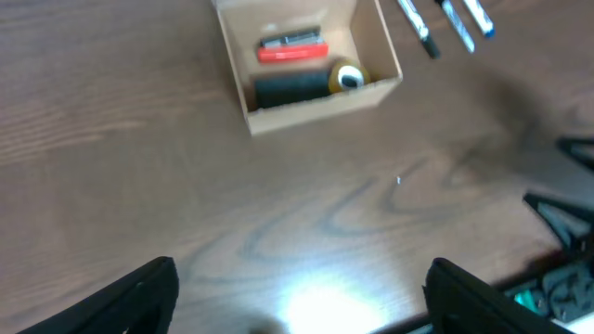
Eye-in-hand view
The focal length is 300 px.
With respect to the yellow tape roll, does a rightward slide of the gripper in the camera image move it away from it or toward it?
toward it
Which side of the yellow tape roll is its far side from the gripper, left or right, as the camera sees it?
right
